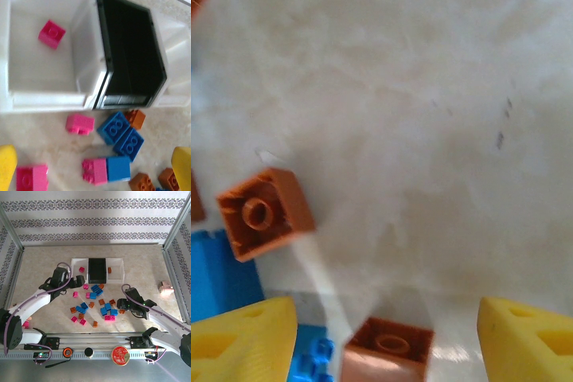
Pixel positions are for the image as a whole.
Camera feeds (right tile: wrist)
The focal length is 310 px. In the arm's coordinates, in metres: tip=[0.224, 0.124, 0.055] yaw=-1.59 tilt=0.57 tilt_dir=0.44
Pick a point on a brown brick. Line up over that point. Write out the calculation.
Brown brick: pixel (387, 350)
Going straight down, the gripper lands at: (415, 278)
Error right in the picture ≈ -0.008 m
Error up in the picture ≈ -0.024 m
Picture right, in the arm's axes = (cos(yaw), sin(yaw)) = (cos(-1.59), sin(-1.59)) = (-0.019, -1.000)
Picture up, in the arm's axes = (-sin(yaw), cos(yaw)) = (1.000, -0.019)
Move = error right × picture right + error up × picture up = -0.008 × (-0.019, -1.000) + (-0.024) × (1.000, -0.019) = (-0.024, 0.008) m
New position = tip + move = (0.224, 0.124) + (-0.024, 0.008) = (0.200, 0.132) m
Distance to move = √((-0.024)² + 0.008²) = 0.025 m
Lined up before the move (within 0.02 m)? 0.025 ≥ 0.02, so no
